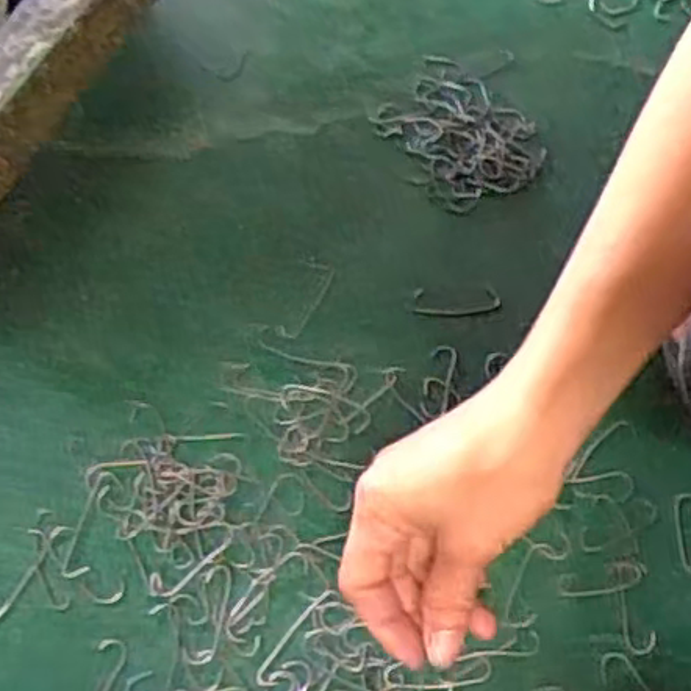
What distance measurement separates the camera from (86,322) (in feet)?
1.692

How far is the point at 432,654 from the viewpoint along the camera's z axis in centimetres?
35.8

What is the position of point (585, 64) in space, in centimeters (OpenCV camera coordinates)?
(15.6, -18.2, 60.0)

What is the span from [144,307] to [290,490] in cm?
13.4

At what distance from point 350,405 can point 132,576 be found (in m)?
0.136

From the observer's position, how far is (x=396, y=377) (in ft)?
1.620

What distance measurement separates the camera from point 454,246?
21.03 inches

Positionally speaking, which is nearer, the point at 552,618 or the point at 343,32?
the point at 552,618

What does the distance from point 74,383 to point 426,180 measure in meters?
0.231

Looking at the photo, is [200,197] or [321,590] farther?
[200,197]

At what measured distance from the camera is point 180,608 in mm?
441

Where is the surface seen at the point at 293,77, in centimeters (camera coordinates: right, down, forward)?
(-3.3, -17.2, 60.5)

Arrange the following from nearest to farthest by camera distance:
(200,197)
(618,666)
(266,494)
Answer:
(618,666), (266,494), (200,197)

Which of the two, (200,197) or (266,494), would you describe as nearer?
(266,494)

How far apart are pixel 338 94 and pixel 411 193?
9.3 cm

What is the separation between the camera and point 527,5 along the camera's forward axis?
0.628m

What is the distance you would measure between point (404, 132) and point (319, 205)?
0.074 meters

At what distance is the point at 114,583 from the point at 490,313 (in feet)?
0.784

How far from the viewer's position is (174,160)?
567 millimetres

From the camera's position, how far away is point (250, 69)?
1.974ft

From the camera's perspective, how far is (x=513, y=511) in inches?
12.99

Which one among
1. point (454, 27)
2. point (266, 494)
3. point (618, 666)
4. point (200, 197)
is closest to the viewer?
point (618, 666)

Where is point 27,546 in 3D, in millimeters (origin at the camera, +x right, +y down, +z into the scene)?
(-153, 97, 459)
